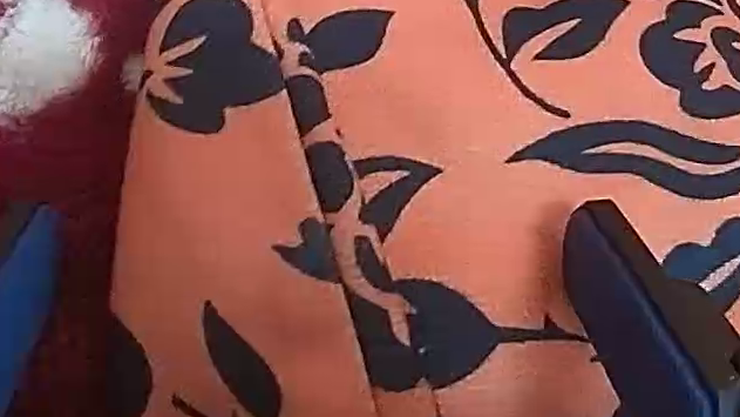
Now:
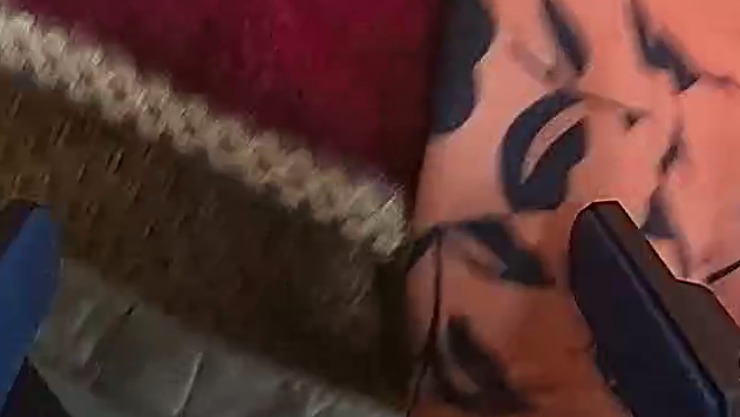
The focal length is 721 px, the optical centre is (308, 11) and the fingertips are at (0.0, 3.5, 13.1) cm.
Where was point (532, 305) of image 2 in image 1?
out of view
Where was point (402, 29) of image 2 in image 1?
[82, 357]
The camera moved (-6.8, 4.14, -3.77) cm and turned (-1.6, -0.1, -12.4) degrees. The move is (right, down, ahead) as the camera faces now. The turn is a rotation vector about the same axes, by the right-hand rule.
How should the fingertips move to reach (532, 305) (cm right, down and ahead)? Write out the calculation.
Match in image 1: out of view, so can't triangulate
Depth by eye ≈ 11.3 cm
Right of the camera ≈ 3.9 cm
Down from the camera ≈ 5.1 cm
From the fingertips = (right, down, depth) - fingertips = (3.9, 5.1, 11.3) - (0.0, 3.5, 13.1) = (3.9, 1.6, -1.8) cm
Would closing now pinch that exact spot? maybe
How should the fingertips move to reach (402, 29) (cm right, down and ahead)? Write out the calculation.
Match in image 1: (82, 357)
Lens distortion: too large to triangulate
Depth by eye ≈ 14.2 cm
Right of the camera = (x - centre x) × depth / focal length = (402 - 308) × 14.2 / 721 = 1.9 cm
Down from the camera = (y - centre y) × depth / focal length = (29 - 11) × 14.2 / 721 = 0.4 cm
From the fingertips = (right, down, depth) - fingertips = (1.9, 0.4, 14.2) - (0.0, 3.5, 13.1) = (1.9, -3.1, 1.1) cm
Would closing now pinch that exact spot? no
